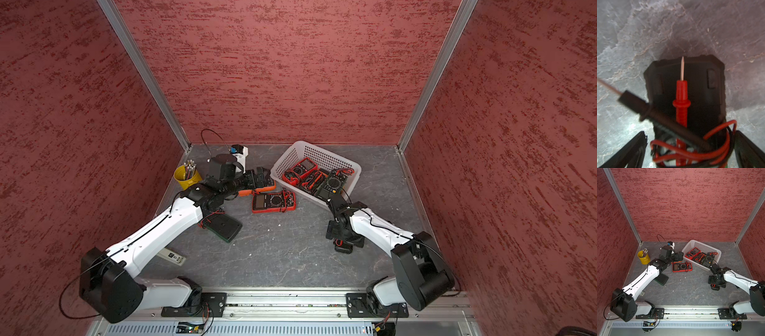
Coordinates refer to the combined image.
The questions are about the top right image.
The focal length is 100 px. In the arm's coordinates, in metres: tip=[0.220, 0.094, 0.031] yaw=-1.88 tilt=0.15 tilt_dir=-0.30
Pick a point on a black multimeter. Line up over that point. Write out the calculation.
Black multimeter: at (698, 84)
Going straight down, the gripper lands at: (688, 137)
Error right in the image ≈ 0.007 m
Error up in the image ≈ 0.055 m
Image right, in the arm's axes = (cos(yaw), sin(yaw)) = (cos(-1.88), sin(-1.88)) = (-0.304, -0.953)
Image up, in the arm's axes = (-sin(yaw), cos(yaw)) = (0.953, -0.304)
Move = error right × image right + error up × image up = 0.007 × (-0.304, -0.953) + 0.055 × (0.953, -0.304) = (0.050, -0.023) m
Goal = tip + move = (0.220, 0.094) + (0.050, -0.023) = (0.270, 0.071) m
Distance to move = √(0.050² + (-0.023)²) = 0.055 m
Lined up already (within 0.02 m)? 0.055 ≥ 0.02, so no
